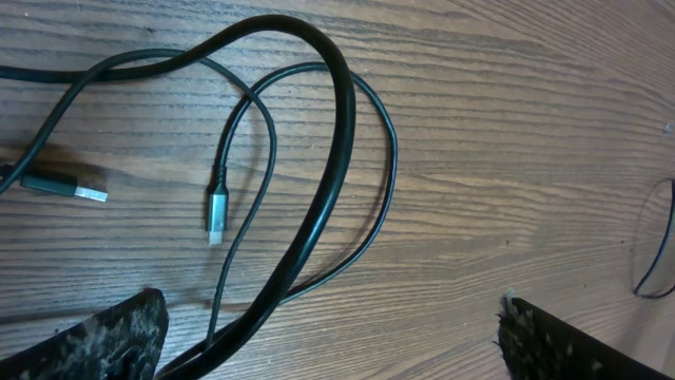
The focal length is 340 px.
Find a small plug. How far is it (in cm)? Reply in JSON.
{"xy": [216, 222], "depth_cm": 18.8}
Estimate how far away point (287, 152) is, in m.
0.204
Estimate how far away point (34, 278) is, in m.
0.158
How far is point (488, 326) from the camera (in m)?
0.346
